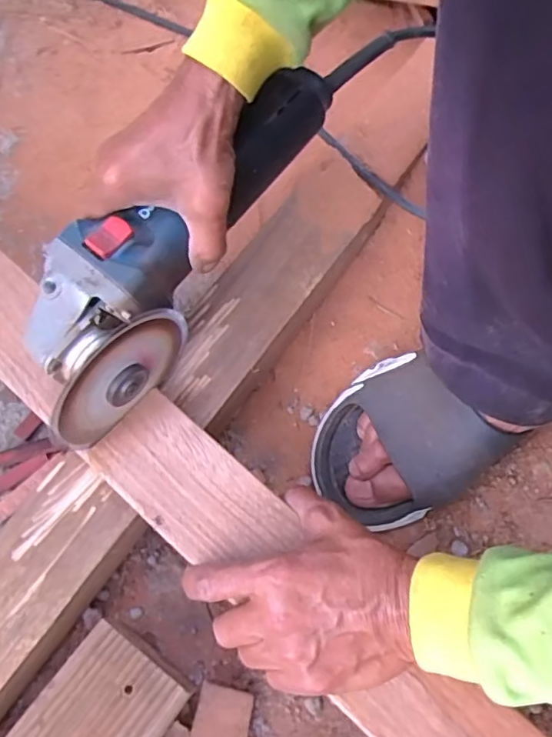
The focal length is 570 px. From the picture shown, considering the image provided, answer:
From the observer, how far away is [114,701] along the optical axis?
1.059 feet

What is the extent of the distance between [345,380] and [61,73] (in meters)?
0.45

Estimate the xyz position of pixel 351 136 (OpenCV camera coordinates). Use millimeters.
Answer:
(66, -202, 494)

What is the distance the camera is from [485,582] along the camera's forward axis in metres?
0.27

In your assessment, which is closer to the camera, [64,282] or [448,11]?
[448,11]

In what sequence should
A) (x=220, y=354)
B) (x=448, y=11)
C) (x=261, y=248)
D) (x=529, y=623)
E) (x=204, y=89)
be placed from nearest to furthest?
(x=448, y=11) → (x=529, y=623) → (x=204, y=89) → (x=220, y=354) → (x=261, y=248)

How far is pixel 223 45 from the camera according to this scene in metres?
0.30

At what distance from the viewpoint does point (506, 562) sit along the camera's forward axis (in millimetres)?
270

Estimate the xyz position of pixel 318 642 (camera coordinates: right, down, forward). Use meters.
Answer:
(0.023, 0.145, 0.300)

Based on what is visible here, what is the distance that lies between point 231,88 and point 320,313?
0.683 feet

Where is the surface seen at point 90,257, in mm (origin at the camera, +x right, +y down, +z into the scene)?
(-109, -65, 332)

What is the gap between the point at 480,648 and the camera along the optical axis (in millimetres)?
254

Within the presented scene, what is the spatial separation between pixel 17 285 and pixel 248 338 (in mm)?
172

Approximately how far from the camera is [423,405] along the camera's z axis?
15.55 inches

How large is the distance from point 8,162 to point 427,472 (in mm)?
462

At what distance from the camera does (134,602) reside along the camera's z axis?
39.3 centimetres

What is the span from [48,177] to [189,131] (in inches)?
10.23

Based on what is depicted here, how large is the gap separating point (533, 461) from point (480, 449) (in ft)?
0.29

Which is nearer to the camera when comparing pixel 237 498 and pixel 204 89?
pixel 204 89

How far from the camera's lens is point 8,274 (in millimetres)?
417

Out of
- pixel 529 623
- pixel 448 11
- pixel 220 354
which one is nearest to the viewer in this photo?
pixel 448 11

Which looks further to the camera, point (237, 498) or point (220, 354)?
point (220, 354)

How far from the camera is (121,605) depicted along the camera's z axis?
39.0 centimetres
